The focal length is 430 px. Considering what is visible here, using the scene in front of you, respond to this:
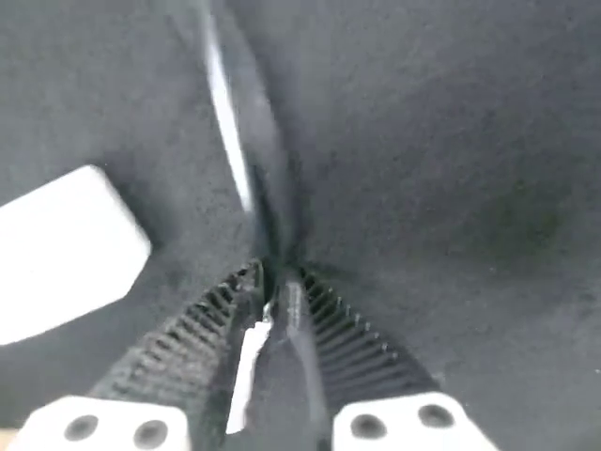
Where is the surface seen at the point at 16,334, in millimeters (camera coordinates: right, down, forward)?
(-90, 37, 137)

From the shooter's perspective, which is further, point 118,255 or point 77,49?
point 118,255

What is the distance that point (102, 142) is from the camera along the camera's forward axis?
108mm

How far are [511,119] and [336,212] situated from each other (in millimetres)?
47

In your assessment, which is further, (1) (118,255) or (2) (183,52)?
(1) (118,255)

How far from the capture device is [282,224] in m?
0.116

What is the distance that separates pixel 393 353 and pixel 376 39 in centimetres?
6.8

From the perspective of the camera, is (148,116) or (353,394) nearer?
(353,394)

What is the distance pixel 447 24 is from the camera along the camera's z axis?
0.301ft

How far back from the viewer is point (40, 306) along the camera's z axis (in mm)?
131

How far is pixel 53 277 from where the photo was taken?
12.6 centimetres

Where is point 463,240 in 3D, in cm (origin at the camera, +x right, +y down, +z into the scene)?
(4.6, 0.6, 11.6)

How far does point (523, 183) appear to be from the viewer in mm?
108

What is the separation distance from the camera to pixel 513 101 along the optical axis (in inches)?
3.87

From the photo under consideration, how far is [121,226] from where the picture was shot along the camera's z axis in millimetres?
118

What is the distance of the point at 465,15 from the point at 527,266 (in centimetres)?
6.9

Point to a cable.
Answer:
[272, 202]

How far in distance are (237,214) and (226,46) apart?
43 mm
